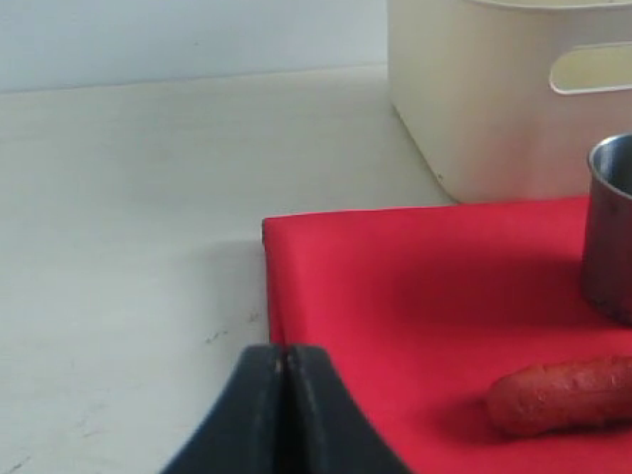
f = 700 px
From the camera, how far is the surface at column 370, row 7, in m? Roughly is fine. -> Roughly 0.68 m.
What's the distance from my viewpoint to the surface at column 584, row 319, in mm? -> Roughly 390 mm.
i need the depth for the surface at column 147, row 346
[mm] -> Roughly 386 mm.
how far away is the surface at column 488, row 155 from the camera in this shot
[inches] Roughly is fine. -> Roughly 19 in.
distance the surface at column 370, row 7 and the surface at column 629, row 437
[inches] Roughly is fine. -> Roughly 19 in.
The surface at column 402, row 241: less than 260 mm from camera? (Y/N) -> N.
